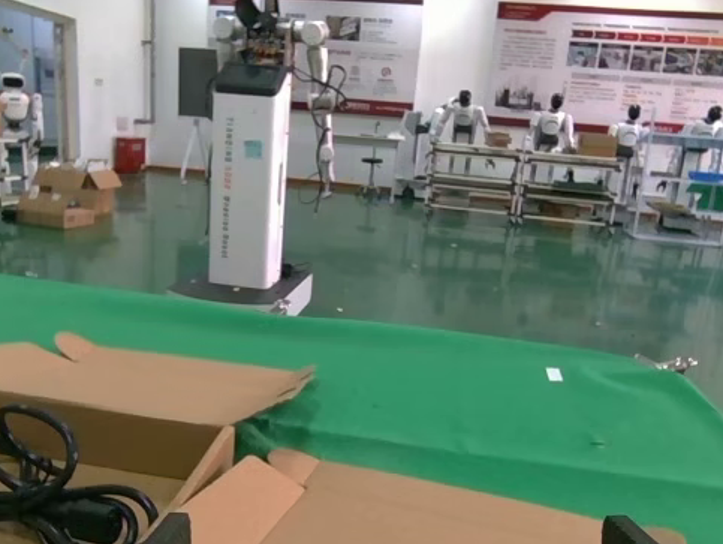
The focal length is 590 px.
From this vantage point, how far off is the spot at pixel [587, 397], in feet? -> 2.1
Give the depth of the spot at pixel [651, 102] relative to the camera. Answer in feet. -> 21.2
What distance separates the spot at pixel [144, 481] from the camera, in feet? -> 1.4
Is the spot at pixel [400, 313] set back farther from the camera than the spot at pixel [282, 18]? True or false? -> True.
